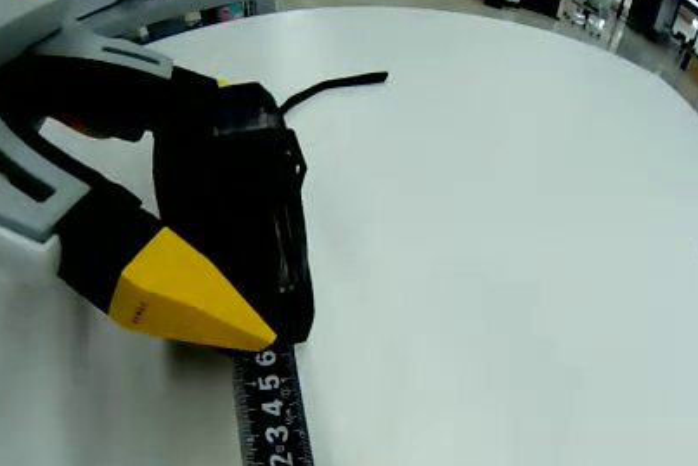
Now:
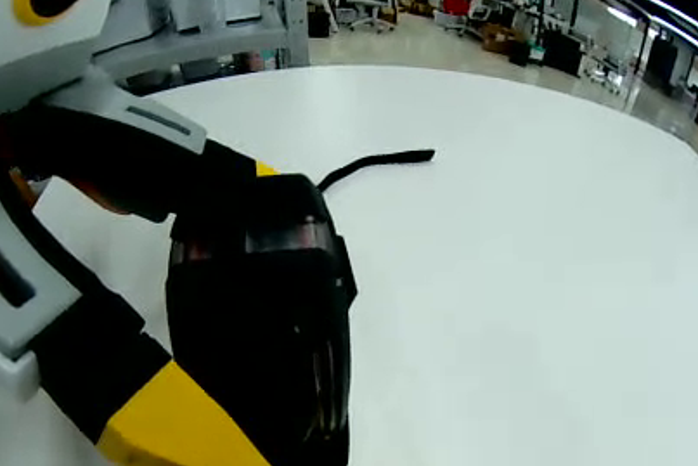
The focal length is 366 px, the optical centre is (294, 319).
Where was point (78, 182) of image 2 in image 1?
[67, 119]
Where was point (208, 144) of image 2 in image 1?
[175, 70]
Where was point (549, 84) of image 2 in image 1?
[526, 22]
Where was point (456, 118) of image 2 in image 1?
[416, 50]
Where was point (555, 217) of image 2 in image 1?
[513, 131]
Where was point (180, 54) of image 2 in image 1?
[148, 16]
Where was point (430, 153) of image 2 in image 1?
[384, 74]
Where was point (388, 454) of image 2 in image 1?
[357, 329]
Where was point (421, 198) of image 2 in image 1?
[380, 117]
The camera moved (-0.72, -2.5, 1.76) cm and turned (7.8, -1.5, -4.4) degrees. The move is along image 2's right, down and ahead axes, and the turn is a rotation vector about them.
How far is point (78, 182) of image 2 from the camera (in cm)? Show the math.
In image 1: (67, 119)
Lens distortion: too large to triangulate
Depth by eye: about 11.6 cm
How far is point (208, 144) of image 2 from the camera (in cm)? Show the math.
In image 1: (175, 70)
Lens distortion: too large to triangulate
Depth by eye: about 12.5 cm
